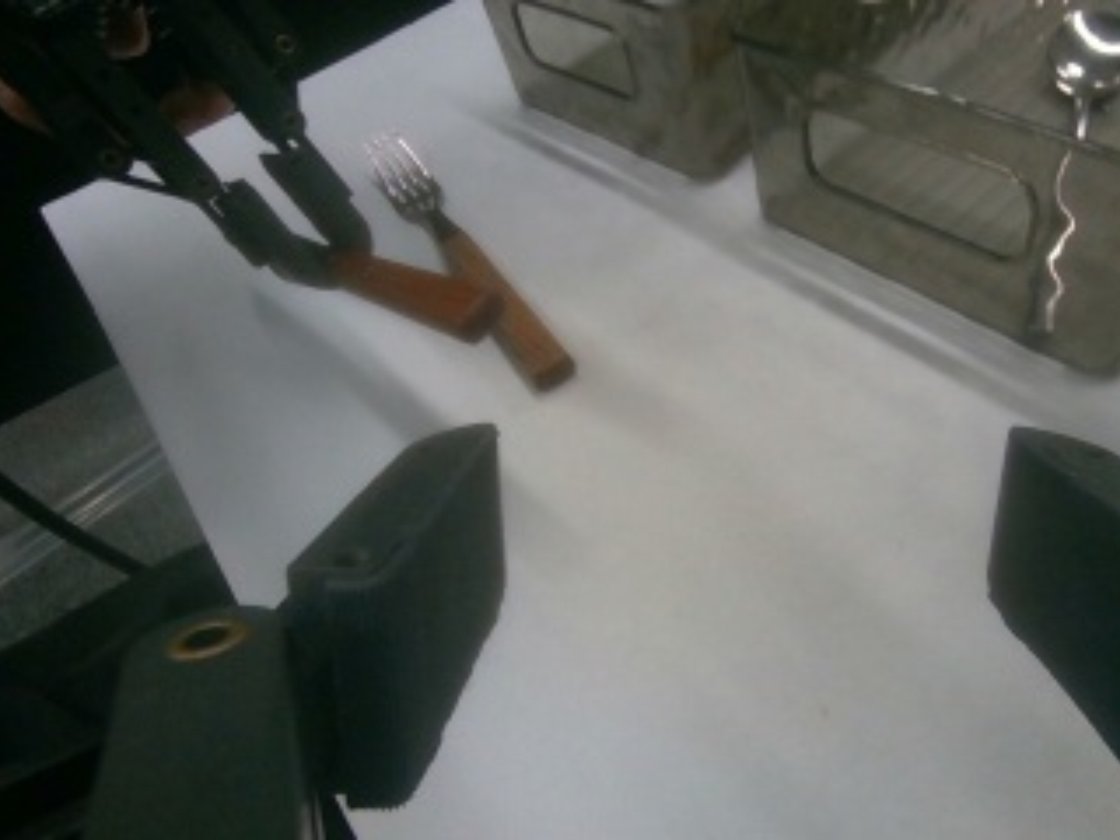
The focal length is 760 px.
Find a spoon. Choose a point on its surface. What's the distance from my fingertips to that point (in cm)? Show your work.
Where the fingertips would meet: pixel (737, 478), depth ≈ 11.2 cm
Spoon: pixel (1097, 40), depth ≈ 30.6 cm
Forward = object depth - fingertip depth = 30.6 - 11.2 = 19.4 cm
Right of the fingertips ≈ 16.2 cm
Down from the fingertips ≈ -16.4 cm
Straight-line distance = √(forward² + right² + down²) = √(19.4² + 16.2² + (-16.4)²) = 30.1 cm
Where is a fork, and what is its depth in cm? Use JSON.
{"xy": [407, 183], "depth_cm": 37.2}
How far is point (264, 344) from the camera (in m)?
0.32
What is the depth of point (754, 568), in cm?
21.6
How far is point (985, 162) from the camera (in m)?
0.21
